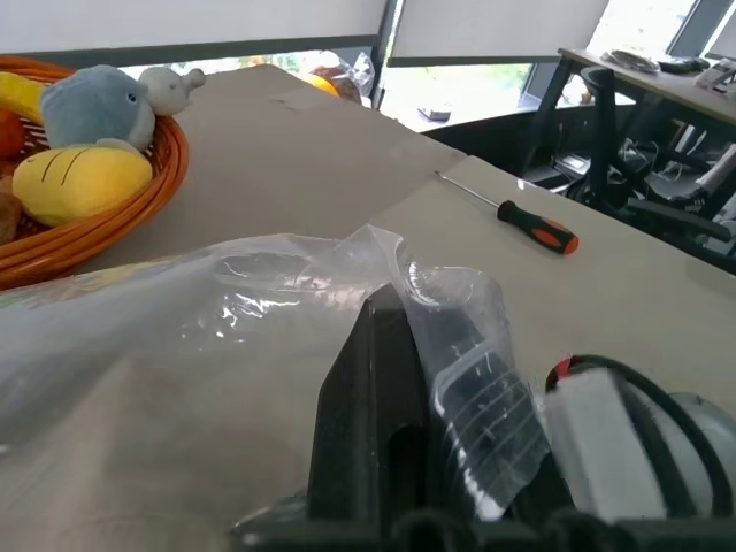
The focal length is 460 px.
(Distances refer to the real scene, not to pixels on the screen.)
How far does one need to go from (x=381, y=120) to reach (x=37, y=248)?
0.508 metres

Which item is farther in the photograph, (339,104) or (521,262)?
(339,104)

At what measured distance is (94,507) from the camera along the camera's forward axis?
0.598 ft

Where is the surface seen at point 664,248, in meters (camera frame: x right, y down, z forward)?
(0.345, -0.032, 0.522)

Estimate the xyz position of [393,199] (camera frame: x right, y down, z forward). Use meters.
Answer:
(0.028, -0.081, 0.475)

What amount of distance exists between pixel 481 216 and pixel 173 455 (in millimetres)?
384

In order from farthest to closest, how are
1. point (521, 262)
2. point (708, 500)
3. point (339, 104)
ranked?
point (339, 104) → point (521, 262) → point (708, 500)

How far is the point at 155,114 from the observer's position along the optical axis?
35.3 centimetres

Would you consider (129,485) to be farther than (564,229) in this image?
No

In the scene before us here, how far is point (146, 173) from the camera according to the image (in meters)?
0.296

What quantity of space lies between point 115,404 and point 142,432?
1.9cm

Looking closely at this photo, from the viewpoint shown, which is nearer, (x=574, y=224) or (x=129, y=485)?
(x=129, y=485)

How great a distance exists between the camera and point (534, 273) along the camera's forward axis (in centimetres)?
42.4

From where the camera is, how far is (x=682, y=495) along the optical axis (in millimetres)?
107

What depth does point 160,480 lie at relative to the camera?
0.196 m

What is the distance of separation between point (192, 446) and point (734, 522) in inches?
8.06

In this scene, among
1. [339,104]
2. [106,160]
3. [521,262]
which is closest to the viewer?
[106,160]

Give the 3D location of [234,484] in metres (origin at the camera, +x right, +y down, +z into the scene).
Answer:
(-0.058, 0.091, 0.197)

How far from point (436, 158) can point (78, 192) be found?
1.391ft

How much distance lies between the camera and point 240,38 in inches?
36.80

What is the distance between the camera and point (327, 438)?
64mm

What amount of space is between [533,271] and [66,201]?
373 mm

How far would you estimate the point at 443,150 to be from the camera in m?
0.613
